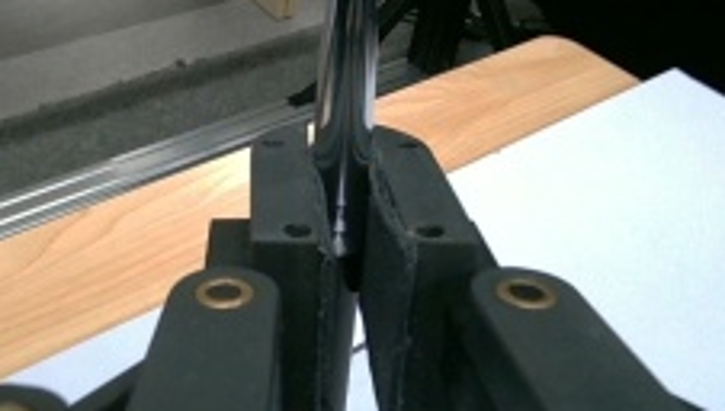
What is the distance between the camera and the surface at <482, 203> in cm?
41.5 cm
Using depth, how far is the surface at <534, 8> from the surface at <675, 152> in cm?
124.8 cm
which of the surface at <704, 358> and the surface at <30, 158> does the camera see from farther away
The surface at <30, 158>
